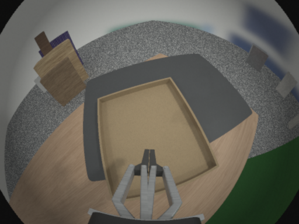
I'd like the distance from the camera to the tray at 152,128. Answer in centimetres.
26.1 cm
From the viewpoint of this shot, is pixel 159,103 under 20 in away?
Yes
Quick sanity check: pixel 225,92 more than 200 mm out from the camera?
Yes
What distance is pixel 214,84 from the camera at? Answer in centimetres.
33.2 cm
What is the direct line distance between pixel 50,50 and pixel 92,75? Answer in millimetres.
951 mm
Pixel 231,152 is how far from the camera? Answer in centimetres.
20.7 cm
